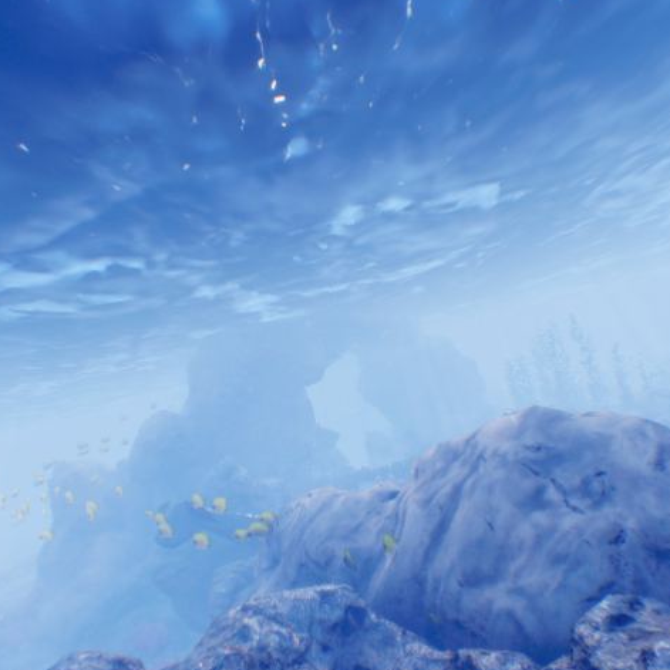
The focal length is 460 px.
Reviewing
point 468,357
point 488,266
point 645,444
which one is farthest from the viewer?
point 468,357

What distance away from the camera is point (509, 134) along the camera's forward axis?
13.6 m

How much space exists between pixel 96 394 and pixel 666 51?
4577cm

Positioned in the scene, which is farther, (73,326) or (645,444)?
(73,326)

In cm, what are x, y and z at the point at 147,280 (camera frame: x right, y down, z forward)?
(-711, -198, 1692)

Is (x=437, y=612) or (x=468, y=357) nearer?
(x=437, y=612)

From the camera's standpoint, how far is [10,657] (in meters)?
19.1

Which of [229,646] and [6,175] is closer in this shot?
[229,646]

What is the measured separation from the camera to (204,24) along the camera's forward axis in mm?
7228

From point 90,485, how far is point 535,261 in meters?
32.2

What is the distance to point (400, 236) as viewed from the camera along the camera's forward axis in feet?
65.5

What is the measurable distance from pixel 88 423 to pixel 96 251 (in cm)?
7218

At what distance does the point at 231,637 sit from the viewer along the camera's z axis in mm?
6487

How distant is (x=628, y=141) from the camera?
16564mm

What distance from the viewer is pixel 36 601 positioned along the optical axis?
72.5 ft

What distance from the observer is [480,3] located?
8.53 meters

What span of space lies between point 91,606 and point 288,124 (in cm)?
2249

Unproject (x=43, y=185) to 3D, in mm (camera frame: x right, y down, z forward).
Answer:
(-6341, -3205, 9752)

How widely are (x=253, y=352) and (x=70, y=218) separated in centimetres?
1876

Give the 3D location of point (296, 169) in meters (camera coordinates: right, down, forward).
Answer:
(-1.04, -4.22, 12.17)

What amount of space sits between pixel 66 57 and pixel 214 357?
22.8 m

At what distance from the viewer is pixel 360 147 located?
39.3 ft

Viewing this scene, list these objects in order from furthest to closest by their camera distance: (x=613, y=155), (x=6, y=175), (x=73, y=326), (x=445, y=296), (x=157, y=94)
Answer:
(x=445, y=296), (x=73, y=326), (x=613, y=155), (x=6, y=175), (x=157, y=94)
